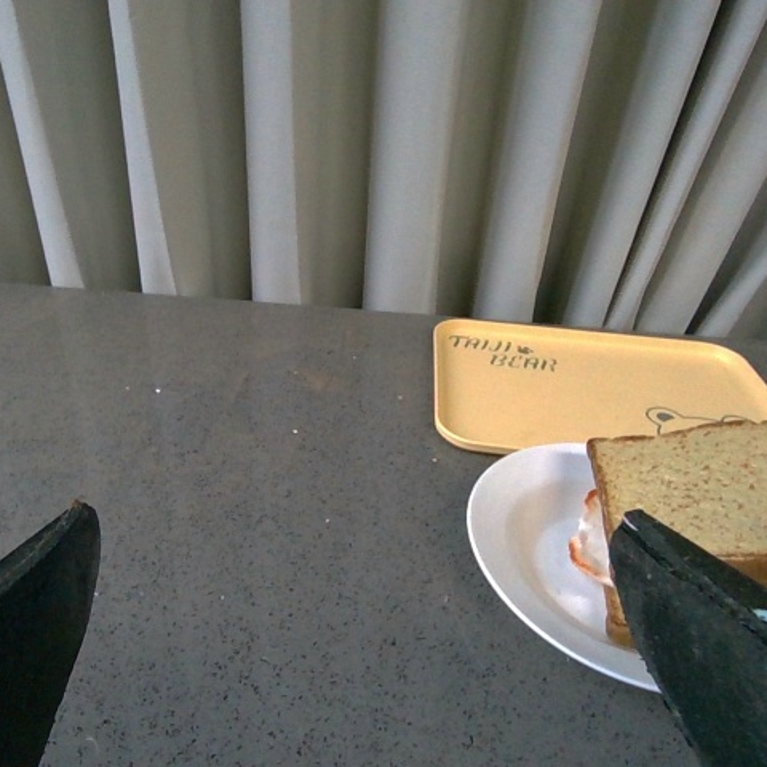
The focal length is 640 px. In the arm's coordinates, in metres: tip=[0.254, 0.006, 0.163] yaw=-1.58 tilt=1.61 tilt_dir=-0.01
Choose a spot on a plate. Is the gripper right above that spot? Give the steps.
Plate: pixel (526, 536)
Where the gripper would land: below the image
Offset right in the image ~ 0.151 m
Offset up in the image ~ 0.247 m
Image right, in the arm's axes = (cos(yaw), sin(yaw)) = (cos(-1.58), sin(-1.58)) = (-0.009, -1.000)
Image up, in the arm's axes = (-sin(yaw), cos(yaw)) = (1.000, -0.009)
Move = offset right * image right + offset up * image up = 0.151 * (-0.009, -1.000) + 0.247 * (1.000, -0.009) = (0.246, -0.153) m
Goal = tip + move = (0.254, 0.006) + (0.246, -0.153) = (0.500, -0.147) m
Distance to move = sqrt(0.246**2 + (-0.153)**2) = 0.290 m
Lined up (within 0.02 m)? 0.290 >= 0.02, so no
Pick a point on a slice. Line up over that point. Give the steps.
Slice: pixel (710, 481)
Where the gripper would land: below the image
Offset right in the image ~ 0.243 m
Offset up in the image ~ 0.226 m
Image right, in the arm's axes = (cos(yaw), sin(yaw)) = (cos(-1.58), sin(-1.58)) = (-0.009, -1.000)
Image up, in the arm's axes = (-sin(yaw), cos(yaw)) = (1.000, -0.009)
Move = offset right * image right + offset up * image up = 0.243 * (-0.009, -1.000) + 0.226 * (1.000, -0.009) = (0.224, -0.245) m
Goal = tip + move = (0.254, 0.006) + (0.224, -0.245) = (0.478, -0.239) m
Distance to move = sqrt(0.224**2 + (-0.245)**2) = 0.332 m
Lined up before moving (within 0.02 m)? 0.332 >= 0.02, so no
